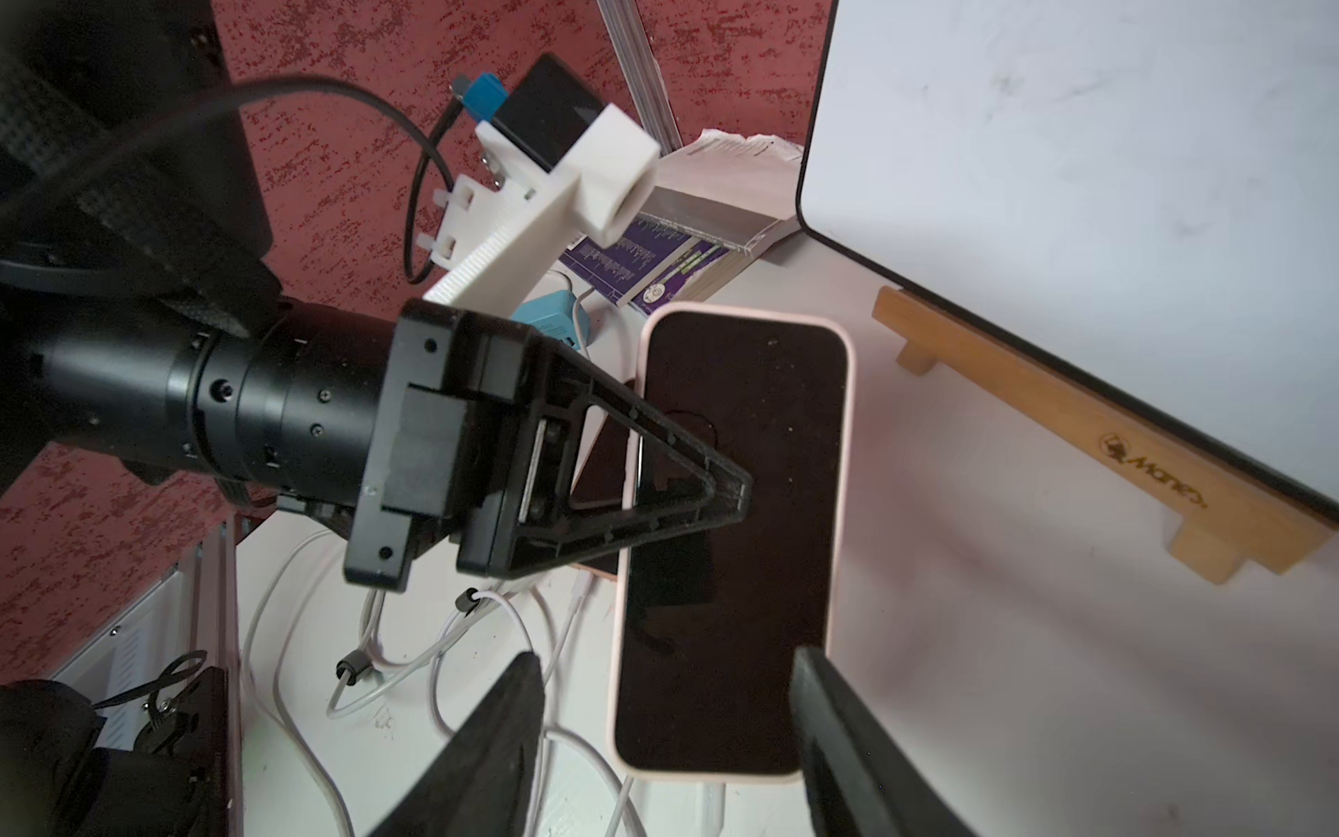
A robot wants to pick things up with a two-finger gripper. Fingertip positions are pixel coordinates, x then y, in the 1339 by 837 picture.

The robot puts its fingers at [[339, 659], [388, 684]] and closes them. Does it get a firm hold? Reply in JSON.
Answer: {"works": true}

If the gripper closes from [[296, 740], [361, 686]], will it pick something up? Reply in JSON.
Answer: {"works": false, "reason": "finger_hits_object"}

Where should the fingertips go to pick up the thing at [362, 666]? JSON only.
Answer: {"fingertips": [[326, 699], [400, 641]]}

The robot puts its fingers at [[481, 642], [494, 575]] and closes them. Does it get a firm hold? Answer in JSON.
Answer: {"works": true}

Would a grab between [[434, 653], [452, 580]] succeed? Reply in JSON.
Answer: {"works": false, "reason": "slips"}

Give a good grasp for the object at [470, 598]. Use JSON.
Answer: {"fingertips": [[476, 642], [490, 578]]}

